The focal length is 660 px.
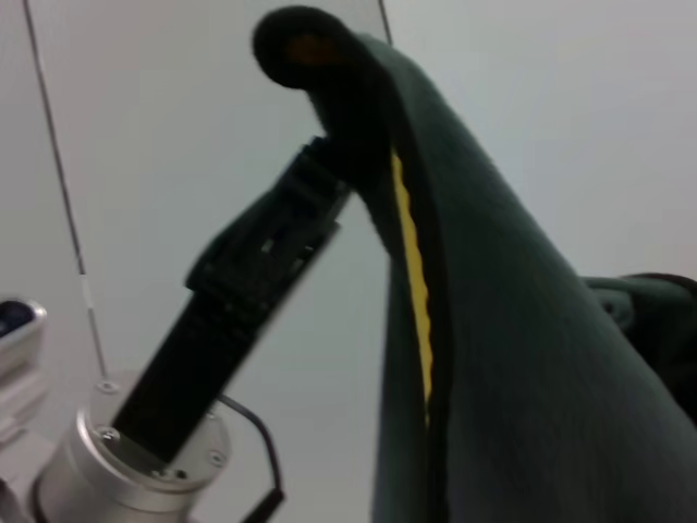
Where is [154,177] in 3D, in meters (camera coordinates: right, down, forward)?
(-0.211, -0.090, 0.694)

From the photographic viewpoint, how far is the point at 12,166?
0.652 meters

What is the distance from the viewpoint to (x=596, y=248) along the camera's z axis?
1.999 ft

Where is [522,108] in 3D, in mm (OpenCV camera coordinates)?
(160, -149, 638)

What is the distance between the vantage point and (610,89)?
1.926ft

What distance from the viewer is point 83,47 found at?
68.5 centimetres

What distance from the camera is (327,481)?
72.2 centimetres

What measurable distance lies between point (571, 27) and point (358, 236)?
29.9cm

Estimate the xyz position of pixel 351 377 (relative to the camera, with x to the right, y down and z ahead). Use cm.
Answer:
(-0.5, 12.8, 73.6)

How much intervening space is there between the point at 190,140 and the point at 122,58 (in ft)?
0.350

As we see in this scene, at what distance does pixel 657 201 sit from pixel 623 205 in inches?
1.08

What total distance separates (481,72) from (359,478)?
17.76 inches

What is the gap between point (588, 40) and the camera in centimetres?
59.0

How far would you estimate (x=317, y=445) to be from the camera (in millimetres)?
721

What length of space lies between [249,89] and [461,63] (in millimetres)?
230

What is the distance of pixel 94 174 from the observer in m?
0.677

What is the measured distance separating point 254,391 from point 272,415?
0.108 ft

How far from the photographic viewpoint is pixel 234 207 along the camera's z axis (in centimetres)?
71.4
